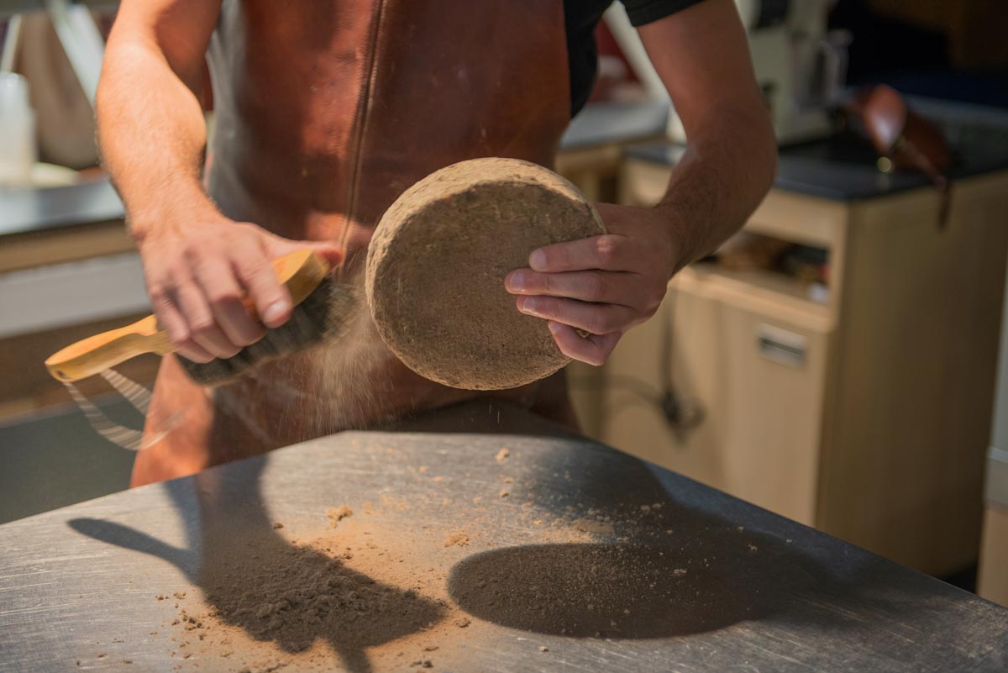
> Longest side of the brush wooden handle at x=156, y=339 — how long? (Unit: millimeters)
236 mm
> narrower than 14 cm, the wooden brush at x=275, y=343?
yes
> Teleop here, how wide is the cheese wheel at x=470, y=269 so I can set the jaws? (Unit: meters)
0.189 m
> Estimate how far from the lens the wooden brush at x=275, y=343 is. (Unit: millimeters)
1436 mm
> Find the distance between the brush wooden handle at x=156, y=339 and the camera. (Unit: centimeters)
139.0 cm
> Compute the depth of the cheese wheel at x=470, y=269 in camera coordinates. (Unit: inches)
57.9 in
